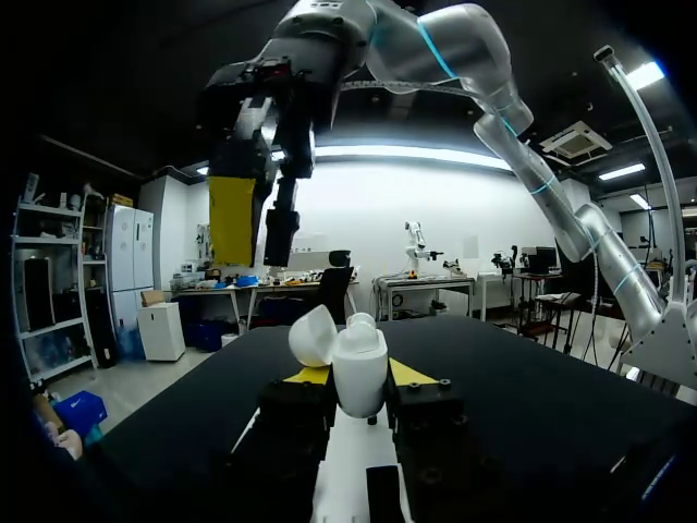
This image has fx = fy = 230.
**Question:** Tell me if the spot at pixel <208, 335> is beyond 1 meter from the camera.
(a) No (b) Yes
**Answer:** b

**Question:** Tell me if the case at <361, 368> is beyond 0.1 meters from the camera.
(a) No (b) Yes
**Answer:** a

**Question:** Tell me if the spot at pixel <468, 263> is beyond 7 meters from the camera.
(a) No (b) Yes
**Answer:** a

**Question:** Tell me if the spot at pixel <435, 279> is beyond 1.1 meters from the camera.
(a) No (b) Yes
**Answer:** b

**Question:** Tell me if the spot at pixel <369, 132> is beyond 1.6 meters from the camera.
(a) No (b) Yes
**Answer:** b

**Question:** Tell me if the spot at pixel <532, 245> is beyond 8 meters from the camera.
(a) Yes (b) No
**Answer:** b

